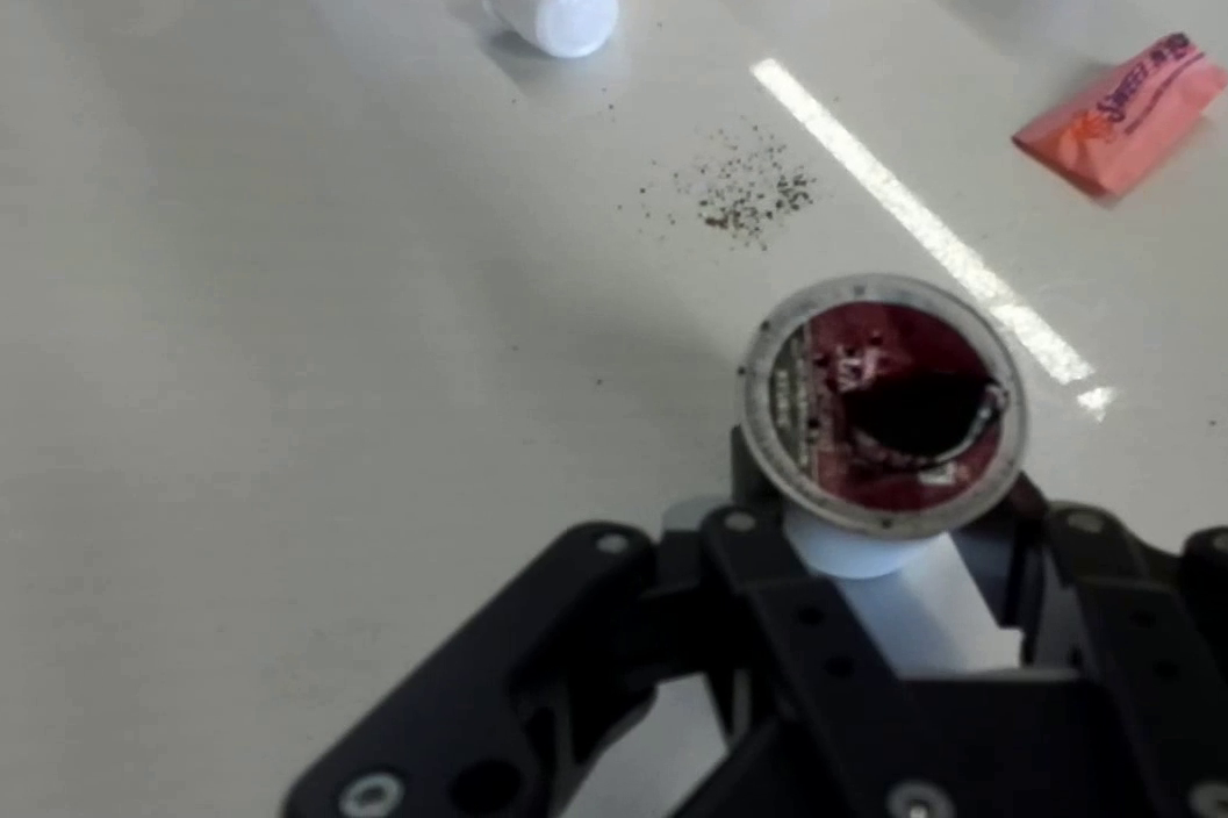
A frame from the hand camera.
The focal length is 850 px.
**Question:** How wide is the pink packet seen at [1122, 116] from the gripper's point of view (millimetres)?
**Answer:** I'd put it at 29mm.

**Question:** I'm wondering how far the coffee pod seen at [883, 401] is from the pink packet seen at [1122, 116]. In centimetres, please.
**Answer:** approx 13.2cm

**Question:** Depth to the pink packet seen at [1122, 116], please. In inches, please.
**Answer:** It's about 8.8in away.

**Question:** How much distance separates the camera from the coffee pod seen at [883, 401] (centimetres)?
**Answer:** The depth is 14.8cm.

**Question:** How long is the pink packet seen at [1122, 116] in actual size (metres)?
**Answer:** around 0.051m

